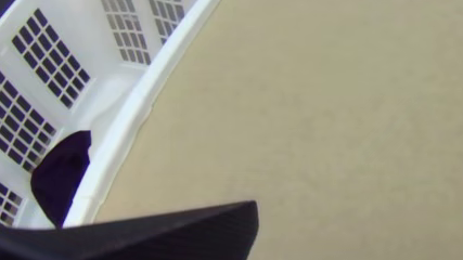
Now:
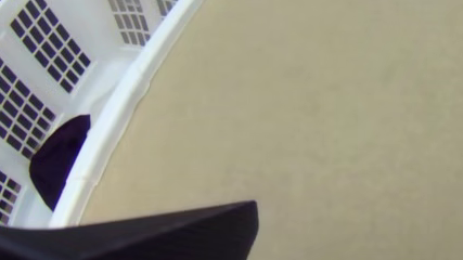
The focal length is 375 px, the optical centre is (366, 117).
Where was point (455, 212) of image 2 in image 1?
[441, 231]
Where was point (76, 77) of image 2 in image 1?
[76, 93]
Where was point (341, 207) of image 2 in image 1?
[333, 226]
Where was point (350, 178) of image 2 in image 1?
[342, 199]
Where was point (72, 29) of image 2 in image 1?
[72, 46]
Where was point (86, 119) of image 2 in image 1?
[86, 135]
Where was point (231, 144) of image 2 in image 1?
[230, 166]
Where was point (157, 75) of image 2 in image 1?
[159, 97]
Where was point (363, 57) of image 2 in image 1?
[355, 84]
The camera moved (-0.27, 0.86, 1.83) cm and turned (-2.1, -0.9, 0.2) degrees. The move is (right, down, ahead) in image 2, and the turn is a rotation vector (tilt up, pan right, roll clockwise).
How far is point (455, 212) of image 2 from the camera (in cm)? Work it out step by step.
In image 1: (441, 231)
Lens distortion: too large to triangulate
Depth ≈ 25.2 cm
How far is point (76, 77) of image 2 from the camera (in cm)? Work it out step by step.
In image 1: (76, 93)
Lens distortion: too large to triangulate
Depth ≈ 53.9 cm
